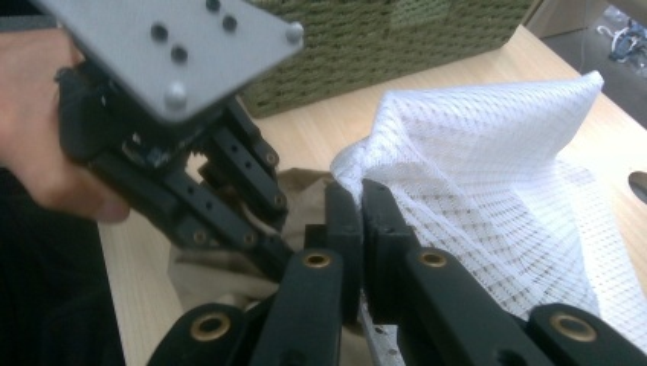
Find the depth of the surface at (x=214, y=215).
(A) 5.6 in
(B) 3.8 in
(A)

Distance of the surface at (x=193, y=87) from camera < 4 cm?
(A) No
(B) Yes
(A)

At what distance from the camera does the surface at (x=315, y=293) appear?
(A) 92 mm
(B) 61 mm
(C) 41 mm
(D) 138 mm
(B)

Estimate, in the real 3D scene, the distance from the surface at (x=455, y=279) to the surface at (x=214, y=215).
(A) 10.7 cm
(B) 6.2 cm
(A)

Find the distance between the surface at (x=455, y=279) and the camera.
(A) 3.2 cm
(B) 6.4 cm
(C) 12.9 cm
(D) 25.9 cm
(B)

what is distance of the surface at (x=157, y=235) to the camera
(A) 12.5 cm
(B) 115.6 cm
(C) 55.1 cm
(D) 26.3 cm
(D)

